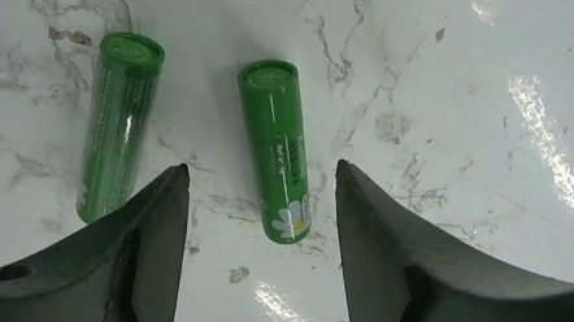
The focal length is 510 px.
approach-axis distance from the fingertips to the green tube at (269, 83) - 0.9 inches
